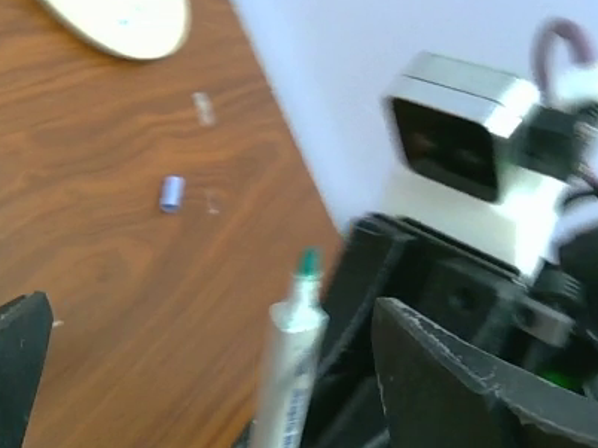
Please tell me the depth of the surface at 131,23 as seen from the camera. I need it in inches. 19.5
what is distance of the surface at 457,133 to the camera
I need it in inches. 7.4
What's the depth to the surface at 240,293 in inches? 21.0
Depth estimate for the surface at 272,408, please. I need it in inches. 6.3
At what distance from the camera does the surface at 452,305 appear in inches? 7.3
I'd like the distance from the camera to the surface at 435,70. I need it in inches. 7.7
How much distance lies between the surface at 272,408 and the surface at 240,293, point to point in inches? 14.9
